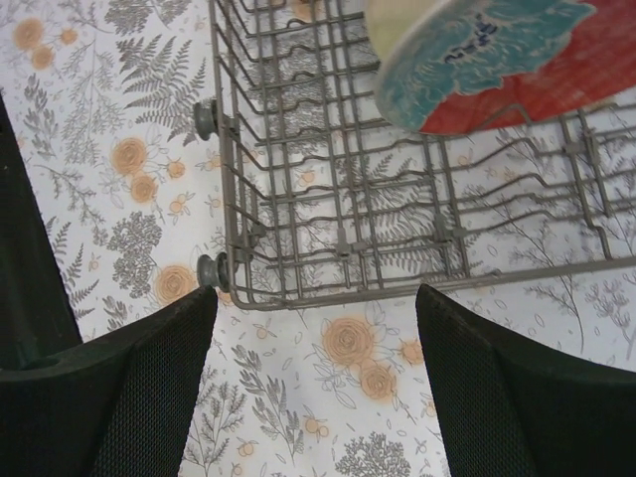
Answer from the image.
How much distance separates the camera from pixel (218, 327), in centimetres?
That's 35.9 centimetres.

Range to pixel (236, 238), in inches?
Around 10.9 inches.

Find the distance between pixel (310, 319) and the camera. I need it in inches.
Depth: 13.6 inches.

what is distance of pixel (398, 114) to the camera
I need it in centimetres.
It's about 29.3 centimetres away.

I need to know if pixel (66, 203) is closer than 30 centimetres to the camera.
no

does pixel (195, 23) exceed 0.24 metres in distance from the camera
yes

